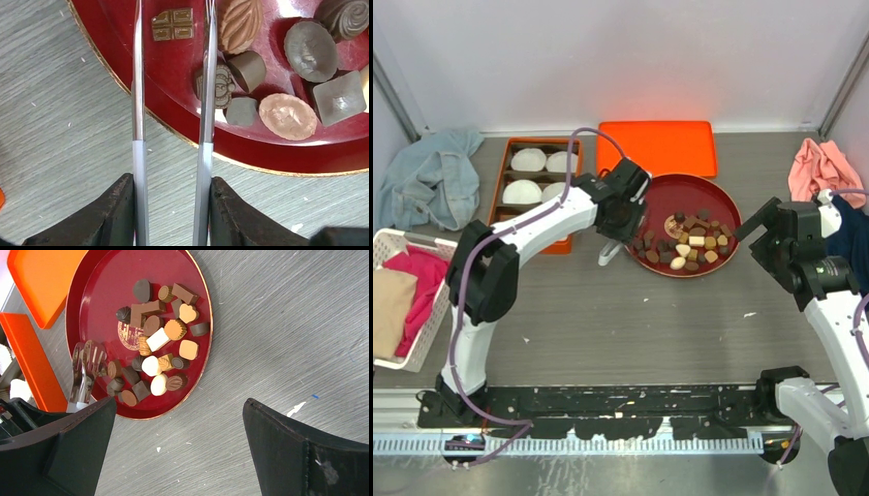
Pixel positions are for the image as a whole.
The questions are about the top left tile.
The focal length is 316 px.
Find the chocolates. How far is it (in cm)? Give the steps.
Location: (311, 43)
Edges: (294, 23), (328, 80)
Apparent size = √((328 − 294)² + (80 − 23)²) = 66 px
Physical size ≈ 3.7 cm
Distance from the camera = focal length × physical size ÷ apparent size = 316 × 3.7 ÷ 66 = 17.7 cm
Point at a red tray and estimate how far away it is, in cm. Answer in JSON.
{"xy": [303, 157], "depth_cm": 20.1}
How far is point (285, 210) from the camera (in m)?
0.237
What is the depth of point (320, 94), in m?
0.179
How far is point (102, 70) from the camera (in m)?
0.190
